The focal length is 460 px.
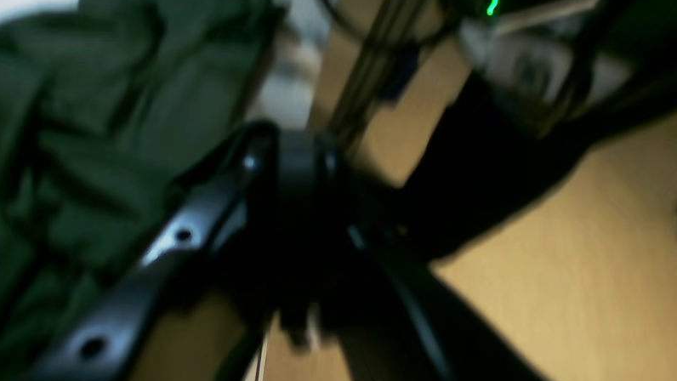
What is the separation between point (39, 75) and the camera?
33.7 centimetres

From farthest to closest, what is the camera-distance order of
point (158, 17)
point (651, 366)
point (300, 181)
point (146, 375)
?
point (651, 366), point (158, 17), point (300, 181), point (146, 375)

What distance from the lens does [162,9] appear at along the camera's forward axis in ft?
1.458

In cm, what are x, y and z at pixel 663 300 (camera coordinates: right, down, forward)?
(95.0, 32.7, 144.6)

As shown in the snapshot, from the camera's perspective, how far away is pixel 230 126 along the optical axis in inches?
15.24

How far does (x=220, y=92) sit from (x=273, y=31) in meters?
0.117

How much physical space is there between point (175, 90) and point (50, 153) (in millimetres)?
114

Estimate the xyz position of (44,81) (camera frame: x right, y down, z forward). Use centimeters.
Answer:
(-22.7, -8.5, 33.8)

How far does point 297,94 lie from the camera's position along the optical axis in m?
0.445

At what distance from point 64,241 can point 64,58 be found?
169 millimetres

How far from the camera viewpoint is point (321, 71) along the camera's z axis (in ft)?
1.577

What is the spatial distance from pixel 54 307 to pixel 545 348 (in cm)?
123.0

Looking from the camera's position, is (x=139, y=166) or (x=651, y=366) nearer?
(x=139, y=166)

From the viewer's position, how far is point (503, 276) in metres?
1.302

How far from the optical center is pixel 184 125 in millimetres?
366

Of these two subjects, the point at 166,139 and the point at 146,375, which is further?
the point at 166,139

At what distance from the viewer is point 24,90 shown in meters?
0.323

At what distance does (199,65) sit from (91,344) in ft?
1.263

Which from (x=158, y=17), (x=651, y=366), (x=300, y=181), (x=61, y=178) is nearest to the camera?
(x=300, y=181)

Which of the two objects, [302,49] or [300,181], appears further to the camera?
[302,49]

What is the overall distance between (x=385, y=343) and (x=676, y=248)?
1861 mm

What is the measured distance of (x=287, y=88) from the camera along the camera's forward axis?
0.445 m

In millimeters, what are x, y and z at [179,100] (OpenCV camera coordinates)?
(-134, -75, 380)
